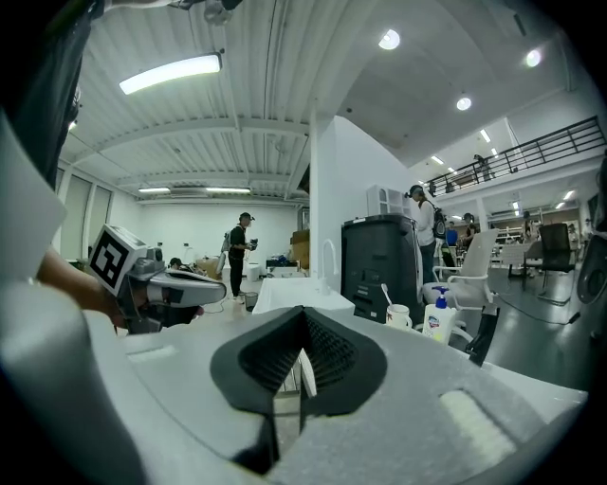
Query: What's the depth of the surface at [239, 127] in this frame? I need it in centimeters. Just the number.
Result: 149.7
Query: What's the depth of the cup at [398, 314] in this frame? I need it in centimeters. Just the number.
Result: 38.1
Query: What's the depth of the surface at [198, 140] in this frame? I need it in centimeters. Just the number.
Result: 182.2
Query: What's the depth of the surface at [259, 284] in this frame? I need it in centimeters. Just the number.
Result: 361.9
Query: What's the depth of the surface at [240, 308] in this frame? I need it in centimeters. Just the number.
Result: 214.7
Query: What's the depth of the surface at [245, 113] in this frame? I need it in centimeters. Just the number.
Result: 145.0
